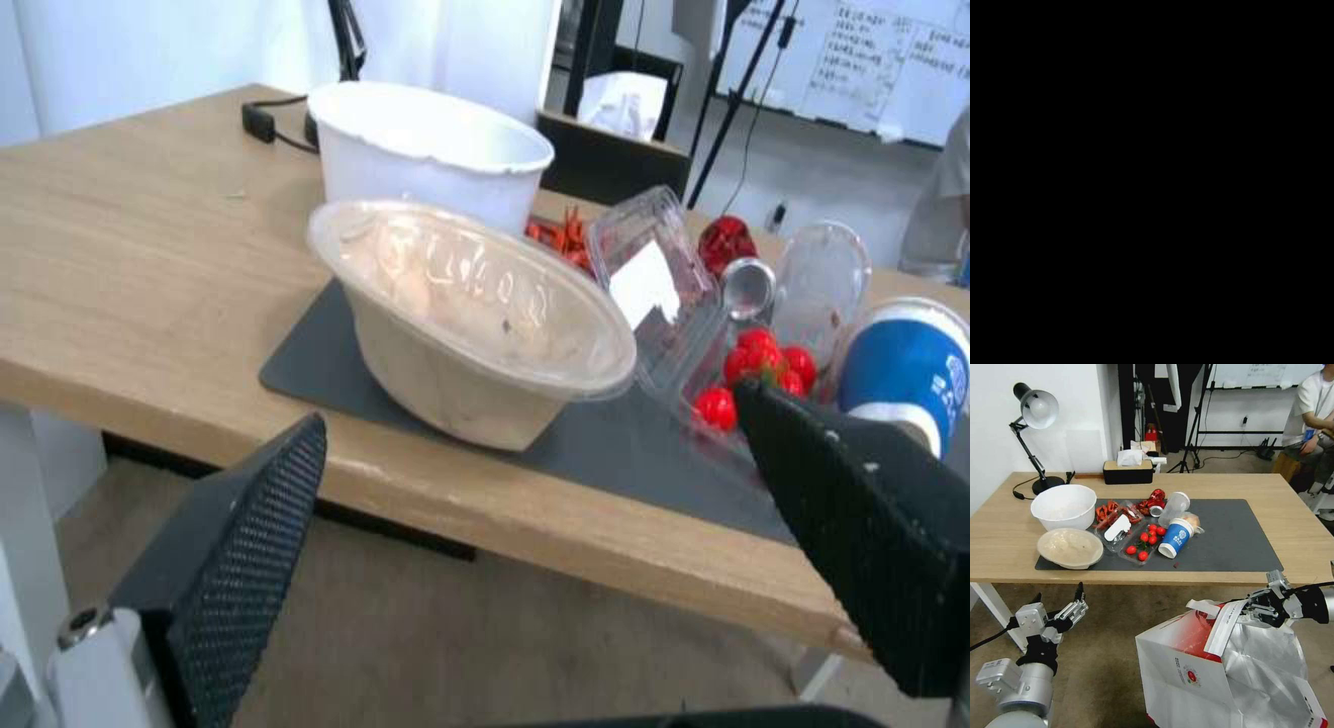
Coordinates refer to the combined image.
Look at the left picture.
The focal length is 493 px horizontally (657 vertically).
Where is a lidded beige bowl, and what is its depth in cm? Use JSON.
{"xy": [466, 314], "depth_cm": 33.2}
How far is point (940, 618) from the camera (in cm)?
6.4
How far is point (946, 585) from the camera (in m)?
0.064
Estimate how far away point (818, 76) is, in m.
2.214
